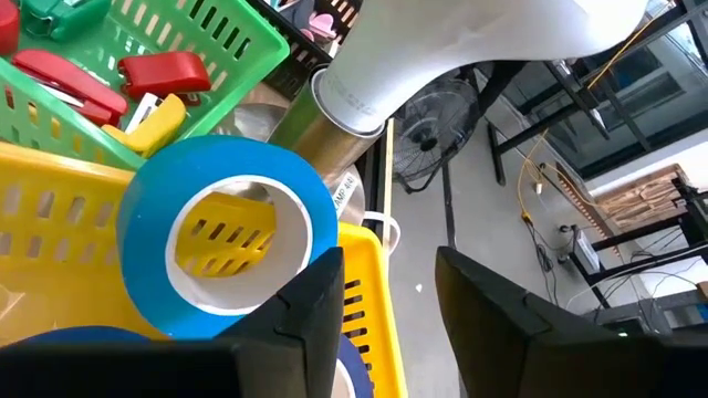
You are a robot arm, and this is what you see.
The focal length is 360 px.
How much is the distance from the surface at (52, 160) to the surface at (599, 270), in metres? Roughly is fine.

The real-world distance between the surface at (52, 160) and the surface at (599, 270) is approximately 3.93 m.

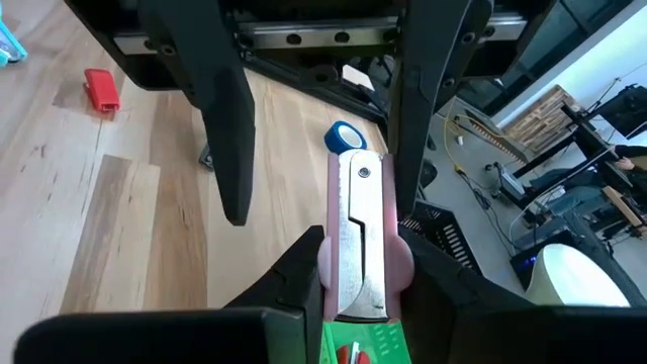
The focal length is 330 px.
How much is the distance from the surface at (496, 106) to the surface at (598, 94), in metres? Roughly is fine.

The real-world distance between the surface at (496, 106) and the surface at (598, 94) is approximately 1.24 m.

